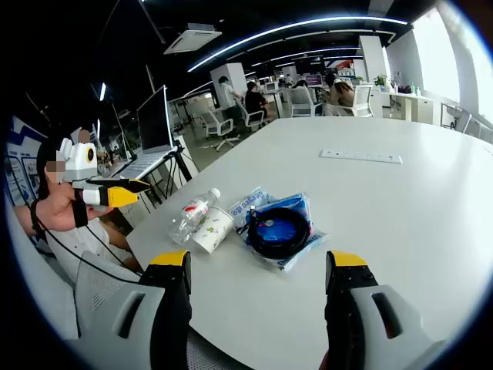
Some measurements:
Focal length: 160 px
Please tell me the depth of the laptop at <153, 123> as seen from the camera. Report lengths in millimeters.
Approx. 544 mm.
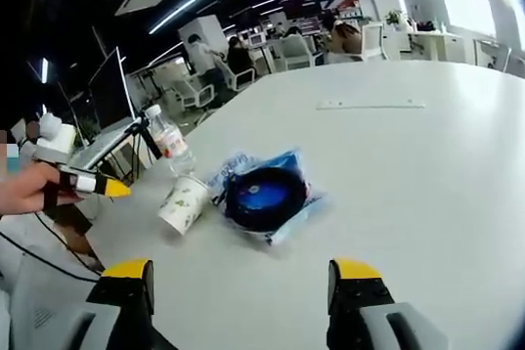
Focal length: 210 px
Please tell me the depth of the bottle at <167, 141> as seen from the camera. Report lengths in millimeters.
Approx. 396 mm.
